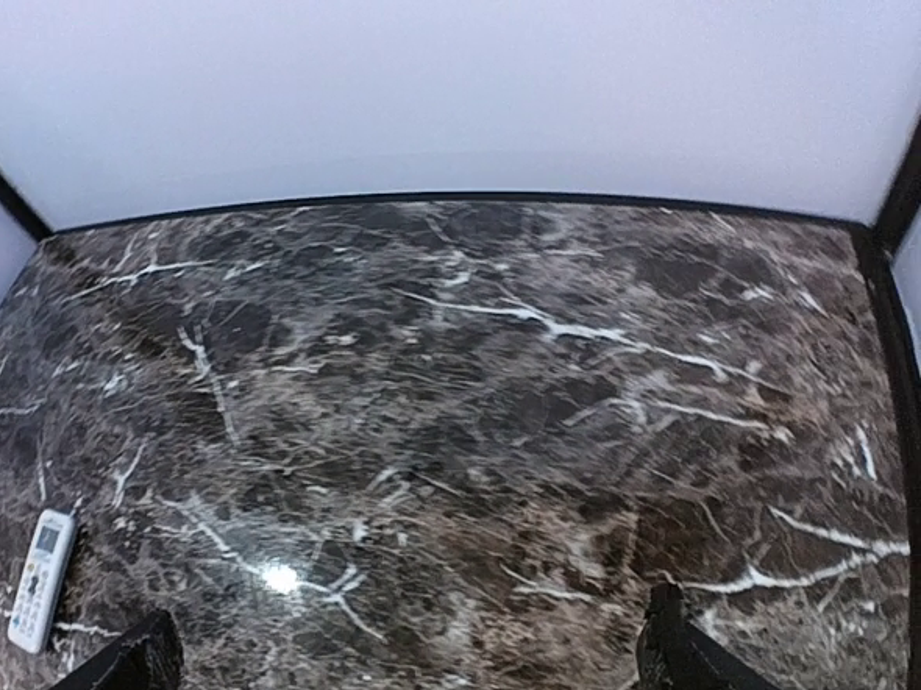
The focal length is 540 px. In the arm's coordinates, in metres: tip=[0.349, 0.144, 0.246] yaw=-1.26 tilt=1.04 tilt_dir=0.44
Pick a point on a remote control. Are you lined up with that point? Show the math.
Remote control: at (52, 542)
Spot straight below the gripper: (496, 671)
Gap right in the image ≈ -0.376 m
Gap up in the image ≈ 0.082 m
Image right, in the arm's axes = (cos(yaw), sin(yaw)) = (cos(-1.26), sin(-1.26)) = (0.306, -0.952)
Image up, in the arm's axes = (-sin(yaw), cos(yaw)) = (0.952, 0.306)
Move = gap right × image right + gap up × image up = -0.376 × (0.306, -0.952) + 0.082 × (0.952, 0.306) = (-0.037, 0.383) m
Goal = tip + move = (0.349, 0.144) + (-0.037, 0.383) = (0.312, 0.527) m
Length of the move = √((-0.037)² + 0.383²) = 0.385 m
Lined up (within 0.02 m)? 0.385 ≥ 0.02, so no
